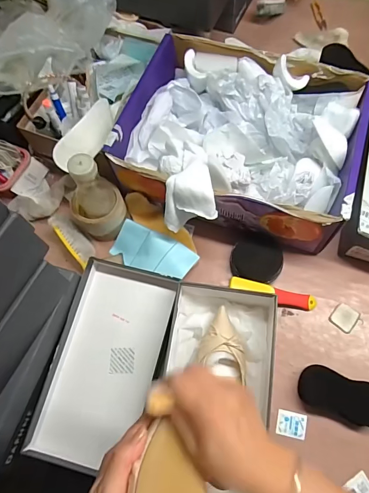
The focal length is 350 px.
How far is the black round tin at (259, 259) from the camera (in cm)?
62.8
